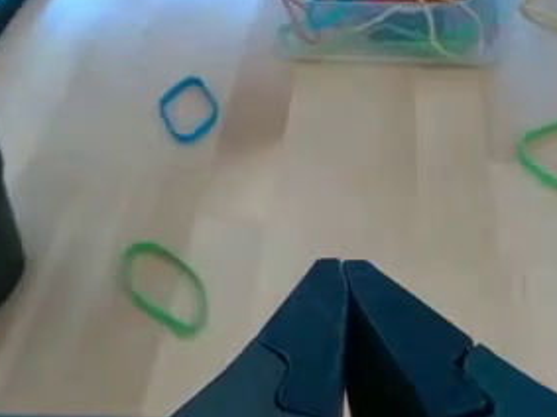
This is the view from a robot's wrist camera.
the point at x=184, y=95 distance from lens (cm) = 50.1
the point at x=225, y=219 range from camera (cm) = 41.3
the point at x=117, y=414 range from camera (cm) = 33.4
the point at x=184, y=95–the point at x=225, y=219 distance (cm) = 13.7
